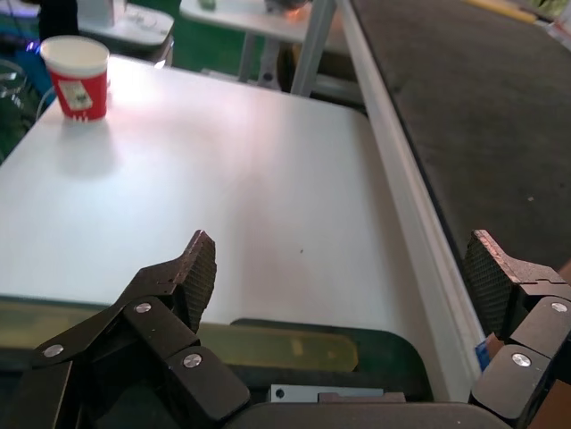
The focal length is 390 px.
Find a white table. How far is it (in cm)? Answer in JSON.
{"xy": [201, 179], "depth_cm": 58.5}
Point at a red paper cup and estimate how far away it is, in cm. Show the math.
Pixel: (79, 75)
Edge pixels: (74, 35), (74, 120)
Span in pixels = 120 - 35 = 85 px
Physical span: about 12.3 cm
Depth = focal length * physical span / span in pixels = 390 * 12.3 / 85 = 56.4 cm
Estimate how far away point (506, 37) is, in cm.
78.1
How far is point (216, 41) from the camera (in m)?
2.679
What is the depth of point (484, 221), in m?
0.310
